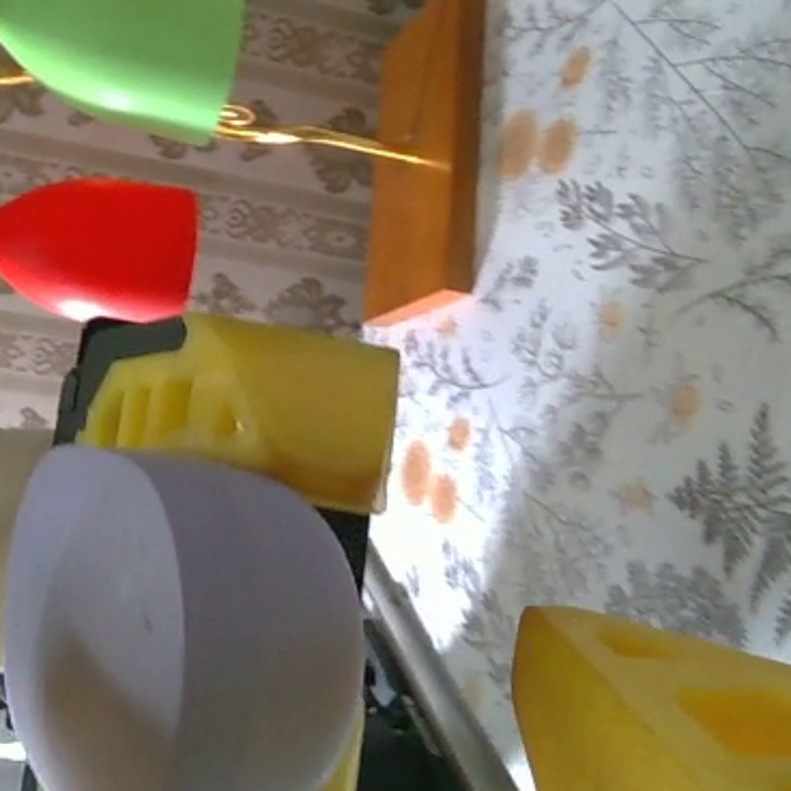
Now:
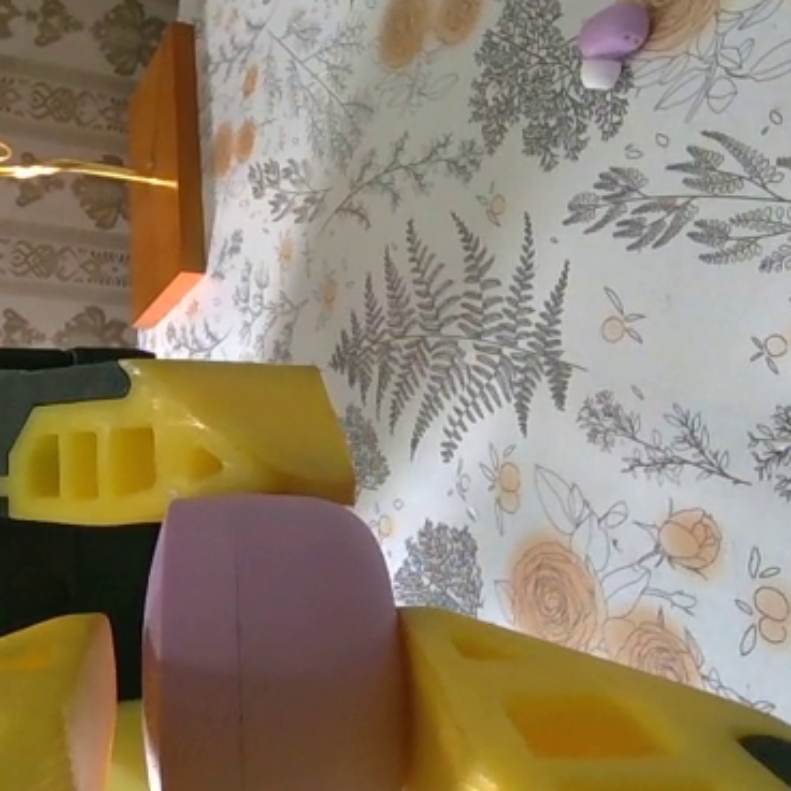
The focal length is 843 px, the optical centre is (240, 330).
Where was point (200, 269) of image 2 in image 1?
[466, 287]
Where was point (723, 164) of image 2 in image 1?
out of view
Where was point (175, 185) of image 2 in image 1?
[445, 173]
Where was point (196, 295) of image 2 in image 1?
[455, 314]
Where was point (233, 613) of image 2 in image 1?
moved
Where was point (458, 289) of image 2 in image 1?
out of view
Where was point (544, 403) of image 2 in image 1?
out of view
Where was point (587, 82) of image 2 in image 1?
out of view
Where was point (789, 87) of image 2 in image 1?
out of view
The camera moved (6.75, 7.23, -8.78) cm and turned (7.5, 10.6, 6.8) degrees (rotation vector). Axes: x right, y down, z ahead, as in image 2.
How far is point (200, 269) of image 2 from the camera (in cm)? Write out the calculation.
Match in image 1: (466, 287)
Lens distortion: small
Corrected for the turn = (466, 287) rotated by (-7.5, -10.6, -6.8) degrees = (305, 381)
Disparity in y = 381 - 269 = 112 px
Pixels from centre = 381 - 330 = 51 px
Depth = (focal length × move down - pixels from centre × move ahead) / disparity = (843 × 7.23 - 51 × (-8.78)) / 112 = (6094.89 - (-447.78)) / 112 = 6542.67 / 112 = 58.4 cm
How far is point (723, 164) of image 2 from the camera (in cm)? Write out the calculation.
Match in image 1: out of view, so can't triangulate
Depth by eye ≈ 22.8 cm
